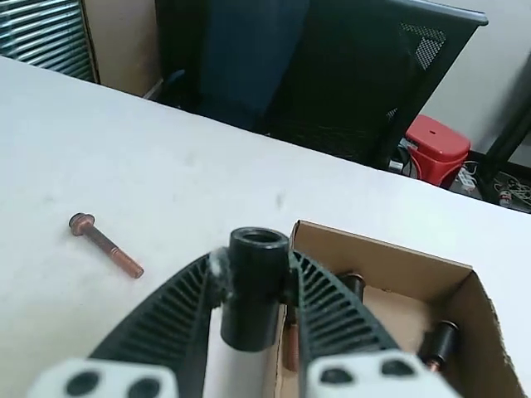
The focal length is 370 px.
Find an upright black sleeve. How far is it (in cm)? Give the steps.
Location: (250, 285)
Edges: (228, 287), (285, 292)
Size in pixels = sqrt((285 - 228)^2 + (292 - 287)^2) = 57 px
True size: about 2.0 cm
Distance = focal length * true size / size in pixels = 370 * 2.0 / 57 = 13.0 cm
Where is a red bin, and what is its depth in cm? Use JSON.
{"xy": [436, 146], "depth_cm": 176.0}
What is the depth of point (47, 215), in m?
0.333
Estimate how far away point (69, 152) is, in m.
0.407
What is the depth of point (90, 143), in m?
0.428
